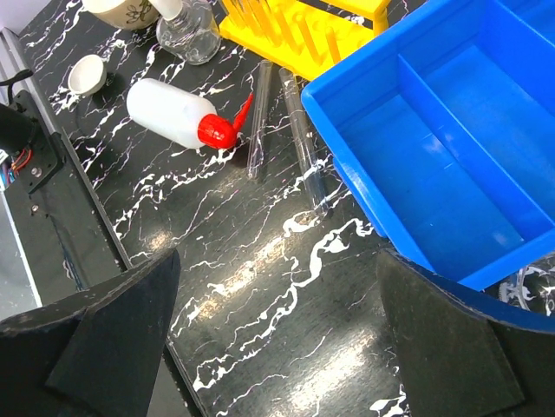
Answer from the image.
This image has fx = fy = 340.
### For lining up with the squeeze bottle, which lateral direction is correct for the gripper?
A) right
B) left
B

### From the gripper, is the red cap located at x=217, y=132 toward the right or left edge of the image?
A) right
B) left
B

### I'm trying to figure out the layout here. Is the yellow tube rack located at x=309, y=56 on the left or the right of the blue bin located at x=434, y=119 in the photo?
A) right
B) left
B

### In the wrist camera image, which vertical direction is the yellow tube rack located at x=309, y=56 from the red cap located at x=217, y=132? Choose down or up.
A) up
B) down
A

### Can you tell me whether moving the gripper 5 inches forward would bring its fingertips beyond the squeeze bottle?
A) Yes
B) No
B

